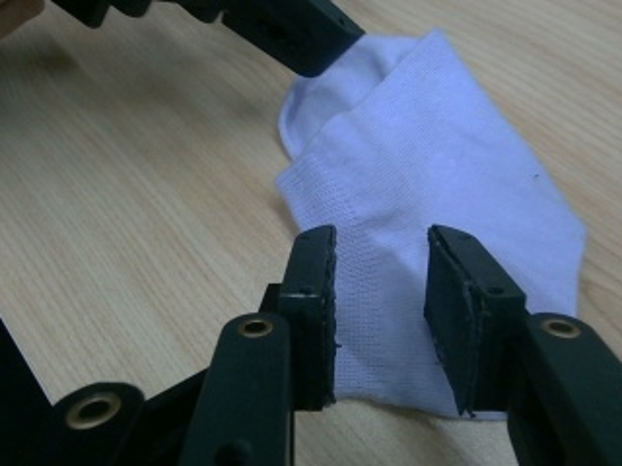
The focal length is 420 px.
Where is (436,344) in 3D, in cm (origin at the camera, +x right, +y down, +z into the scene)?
(2.7, 2.4, 9.0)

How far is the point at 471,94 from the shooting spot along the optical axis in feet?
0.477

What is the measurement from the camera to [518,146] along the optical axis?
126 mm

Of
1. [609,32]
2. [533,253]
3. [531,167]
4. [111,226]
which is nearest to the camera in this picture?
[533,253]

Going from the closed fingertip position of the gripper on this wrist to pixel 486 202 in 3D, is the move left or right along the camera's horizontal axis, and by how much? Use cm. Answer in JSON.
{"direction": "right", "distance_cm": 2.9}

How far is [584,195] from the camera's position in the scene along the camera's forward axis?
134 millimetres

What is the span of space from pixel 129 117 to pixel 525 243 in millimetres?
145

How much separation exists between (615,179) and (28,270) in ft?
0.636

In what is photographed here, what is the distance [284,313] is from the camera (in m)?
0.072

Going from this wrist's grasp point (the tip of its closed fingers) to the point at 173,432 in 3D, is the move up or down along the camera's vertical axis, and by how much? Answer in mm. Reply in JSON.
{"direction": "down", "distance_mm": 22}

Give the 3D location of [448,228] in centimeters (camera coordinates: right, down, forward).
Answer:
(3.1, -0.1, 9.2)

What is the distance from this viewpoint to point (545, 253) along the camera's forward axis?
0.097 meters

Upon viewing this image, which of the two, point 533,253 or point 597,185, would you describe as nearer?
point 533,253

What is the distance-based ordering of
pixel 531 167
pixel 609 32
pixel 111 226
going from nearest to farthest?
pixel 531 167
pixel 111 226
pixel 609 32

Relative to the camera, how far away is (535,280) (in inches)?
3.70

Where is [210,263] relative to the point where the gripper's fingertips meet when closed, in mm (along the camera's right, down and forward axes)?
(-49, 3, 23)

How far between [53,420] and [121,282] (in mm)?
83

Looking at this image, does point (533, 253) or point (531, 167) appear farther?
point (531, 167)

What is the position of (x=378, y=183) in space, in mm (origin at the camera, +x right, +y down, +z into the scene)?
(17, -13, 106)

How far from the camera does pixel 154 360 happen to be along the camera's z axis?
122 mm

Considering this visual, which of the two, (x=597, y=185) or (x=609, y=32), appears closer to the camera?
(x=597, y=185)

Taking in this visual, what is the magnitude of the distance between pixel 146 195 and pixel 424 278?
99 millimetres

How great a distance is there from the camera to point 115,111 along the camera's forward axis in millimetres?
167

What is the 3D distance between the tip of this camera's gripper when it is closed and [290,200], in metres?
0.028

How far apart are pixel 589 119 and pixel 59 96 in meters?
0.203

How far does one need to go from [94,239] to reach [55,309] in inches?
0.94

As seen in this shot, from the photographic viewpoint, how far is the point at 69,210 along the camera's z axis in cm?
14.8
